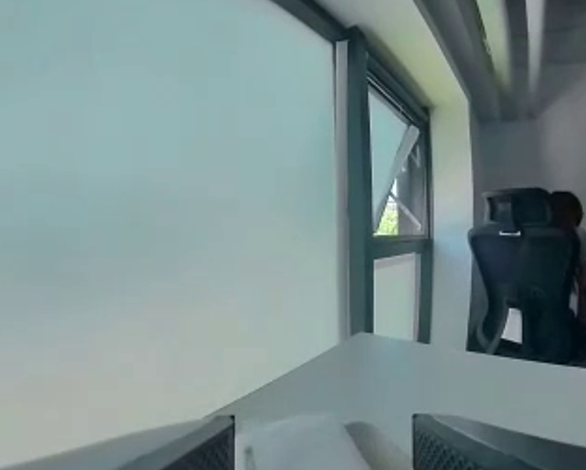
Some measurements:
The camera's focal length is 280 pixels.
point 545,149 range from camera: 1.843 m
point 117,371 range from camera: 0.477 m
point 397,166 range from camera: 1.802 m
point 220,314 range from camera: 0.673 m
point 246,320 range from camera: 0.730 m
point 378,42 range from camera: 1.097 m
